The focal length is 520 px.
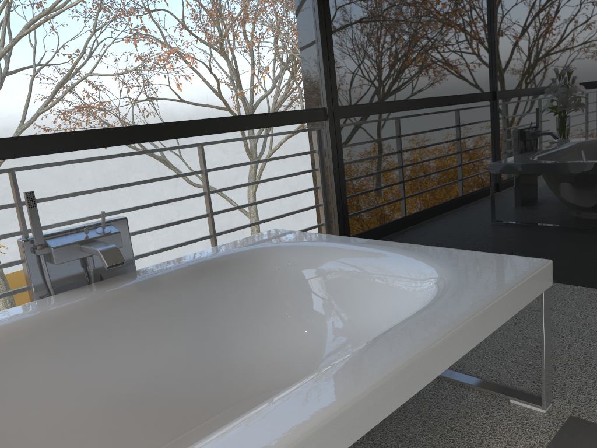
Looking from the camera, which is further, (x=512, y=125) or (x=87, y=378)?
(x=512, y=125)

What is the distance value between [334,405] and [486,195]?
2.33 m

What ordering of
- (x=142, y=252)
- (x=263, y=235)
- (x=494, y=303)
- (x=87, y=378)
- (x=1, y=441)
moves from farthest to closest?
(x=142, y=252), (x=263, y=235), (x=87, y=378), (x=1, y=441), (x=494, y=303)

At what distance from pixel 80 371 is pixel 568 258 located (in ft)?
7.92

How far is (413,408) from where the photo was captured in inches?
71.0

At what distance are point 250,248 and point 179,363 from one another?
571 millimetres

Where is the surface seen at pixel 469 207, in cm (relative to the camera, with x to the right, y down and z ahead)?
(102, -7, 310)

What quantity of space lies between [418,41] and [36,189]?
2840 millimetres

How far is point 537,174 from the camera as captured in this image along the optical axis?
277cm

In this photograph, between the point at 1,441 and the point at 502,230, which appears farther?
the point at 502,230

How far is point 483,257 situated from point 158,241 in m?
3.09

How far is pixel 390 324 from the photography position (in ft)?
6.00

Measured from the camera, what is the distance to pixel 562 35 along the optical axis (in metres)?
2.55

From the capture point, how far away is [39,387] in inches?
63.3

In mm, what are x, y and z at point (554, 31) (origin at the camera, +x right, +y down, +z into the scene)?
(1272, -931, 2567)

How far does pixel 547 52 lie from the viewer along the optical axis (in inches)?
103

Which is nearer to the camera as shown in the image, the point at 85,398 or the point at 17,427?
the point at 17,427

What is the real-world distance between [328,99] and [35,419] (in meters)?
2.72

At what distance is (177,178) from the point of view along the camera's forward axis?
440 centimetres

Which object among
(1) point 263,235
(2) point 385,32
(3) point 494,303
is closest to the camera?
(3) point 494,303

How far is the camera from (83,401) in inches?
65.5

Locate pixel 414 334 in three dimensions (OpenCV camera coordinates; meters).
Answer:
(0.27, 0.27, 1.22)

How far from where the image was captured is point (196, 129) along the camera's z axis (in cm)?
292
